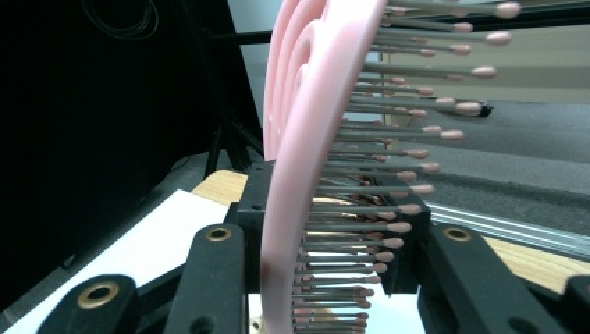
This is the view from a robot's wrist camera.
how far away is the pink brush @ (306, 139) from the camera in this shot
about 5.2 centimeters
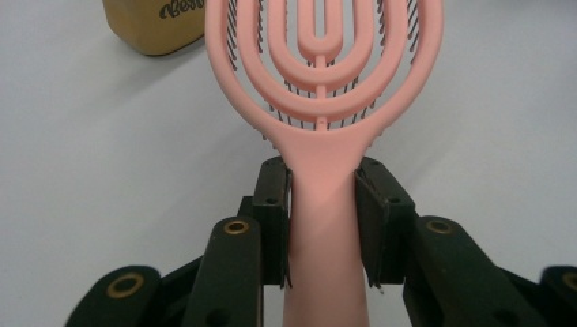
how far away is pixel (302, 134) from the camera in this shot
about 8.1 centimeters
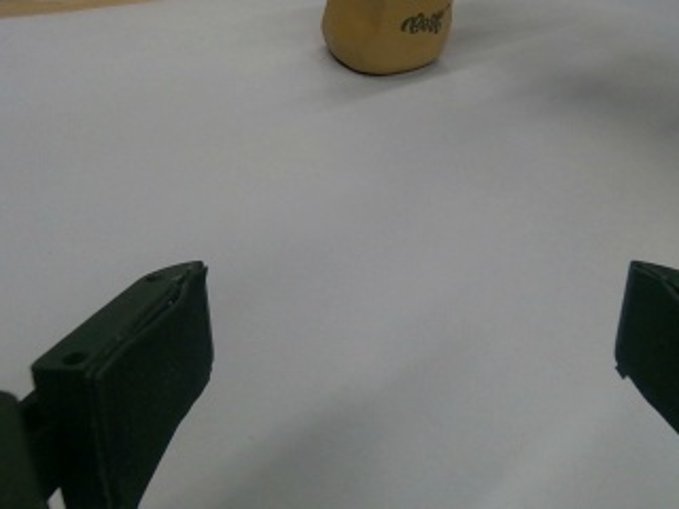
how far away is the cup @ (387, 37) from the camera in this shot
about 27.5 centimeters
